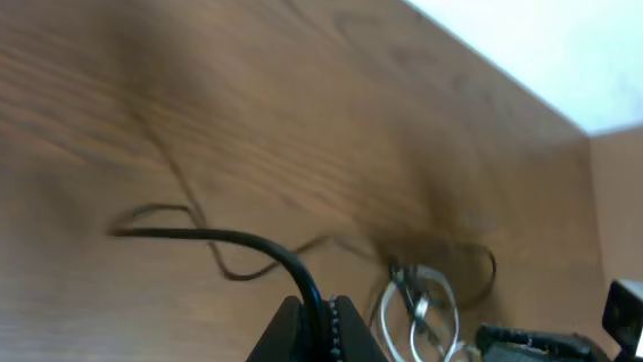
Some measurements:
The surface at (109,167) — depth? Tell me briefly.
I'd estimate 284 millimetres.
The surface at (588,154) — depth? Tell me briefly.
I'd estimate 906 millimetres.
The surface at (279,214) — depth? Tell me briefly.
I'd estimate 366 millimetres.
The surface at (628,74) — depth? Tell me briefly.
I'd estimate 690 millimetres.
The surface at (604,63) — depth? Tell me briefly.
I'd estimate 663 millimetres.
